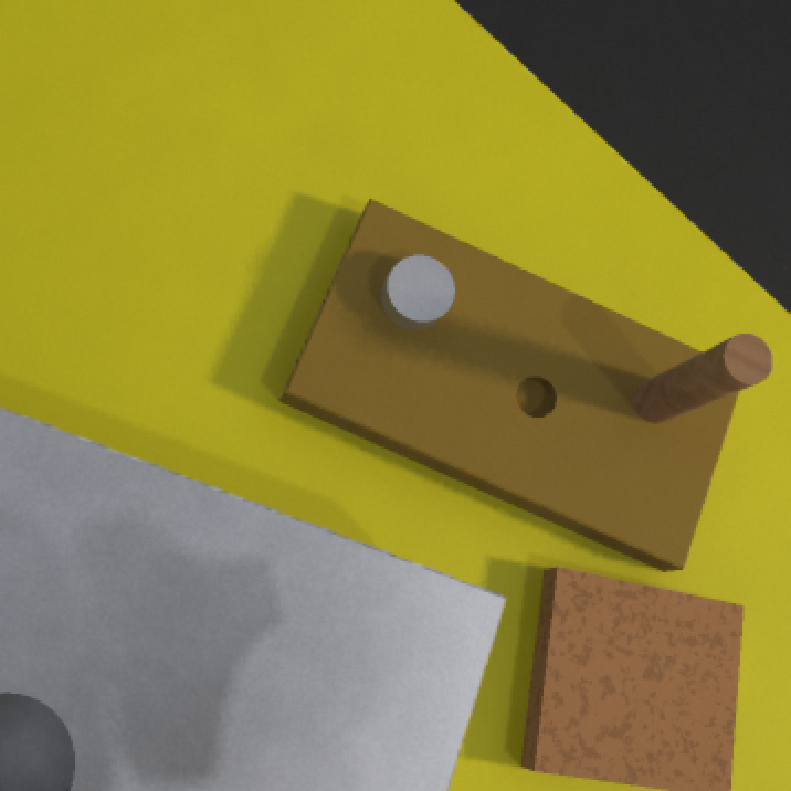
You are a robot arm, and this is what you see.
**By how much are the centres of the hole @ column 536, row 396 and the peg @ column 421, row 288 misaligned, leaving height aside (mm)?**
roughly 37 millimetres

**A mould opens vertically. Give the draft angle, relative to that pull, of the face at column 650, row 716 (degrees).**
roughly 79°

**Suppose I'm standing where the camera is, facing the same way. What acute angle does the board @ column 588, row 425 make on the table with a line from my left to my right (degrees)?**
roughly 22°

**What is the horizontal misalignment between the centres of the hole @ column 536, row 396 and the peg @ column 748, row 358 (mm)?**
roughly 30 millimetres

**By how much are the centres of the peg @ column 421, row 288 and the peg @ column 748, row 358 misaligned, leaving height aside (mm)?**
roughly 63 millimetres

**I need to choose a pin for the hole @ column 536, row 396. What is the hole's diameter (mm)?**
roughly 10 millimetres

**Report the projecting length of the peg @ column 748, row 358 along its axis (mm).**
roughly 47 millimetres

